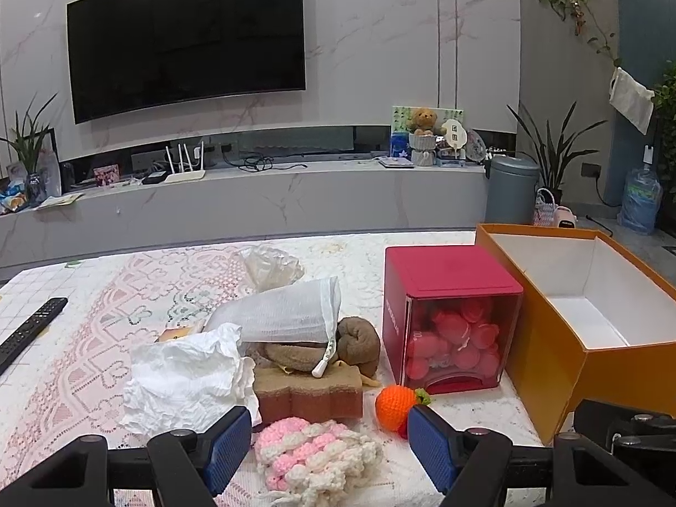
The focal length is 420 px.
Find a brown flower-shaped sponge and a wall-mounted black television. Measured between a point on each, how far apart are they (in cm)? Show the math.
Brown flower-shaped sponge: at (308, 394), depth ~ 34.6 cm
Wall-mounted black television: at (186, 36), depth ~ 147.9 cm
Offset in the image plane ~ 147.0 cm
Depth offset = 147.9 - 34.6 = 113.3 cm
Straight-line distance = sqrt(offset in the image plane**2 + depth offset**2) = sqrt(147.0**2 + 113.3**2) = 185.6 cm
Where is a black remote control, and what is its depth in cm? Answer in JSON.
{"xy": [20, 338], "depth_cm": 47.9}
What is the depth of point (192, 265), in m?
0.676
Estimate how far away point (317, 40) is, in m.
1.621
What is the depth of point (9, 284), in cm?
66.6
